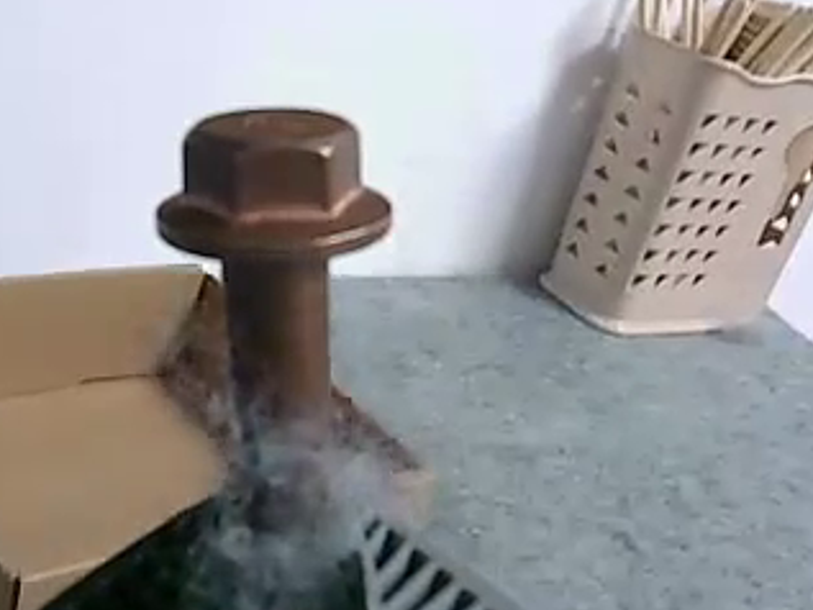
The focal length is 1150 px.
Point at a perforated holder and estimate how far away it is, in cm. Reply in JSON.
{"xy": [706, 165], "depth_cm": 65.8}
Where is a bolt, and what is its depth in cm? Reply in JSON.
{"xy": [270, 201], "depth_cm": 11.1}
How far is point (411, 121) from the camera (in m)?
0.626
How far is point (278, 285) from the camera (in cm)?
11.4
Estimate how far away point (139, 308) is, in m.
0.467
